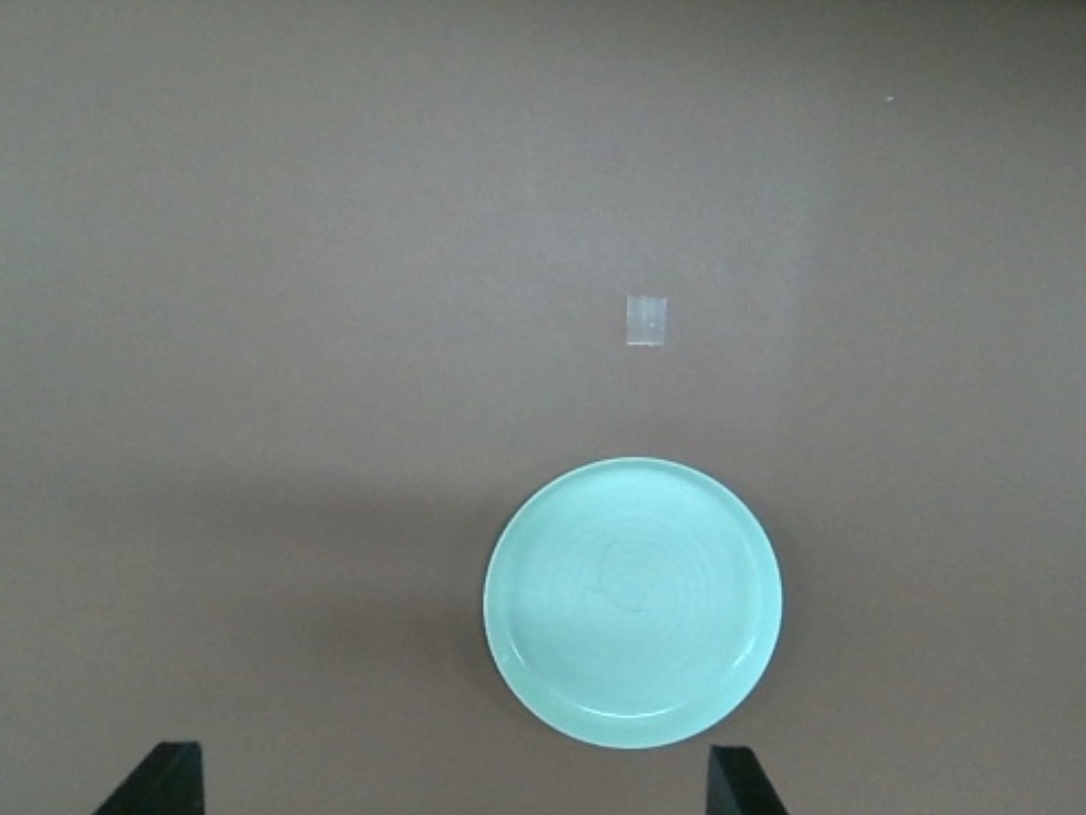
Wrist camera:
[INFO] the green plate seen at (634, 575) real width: 0.183 m.
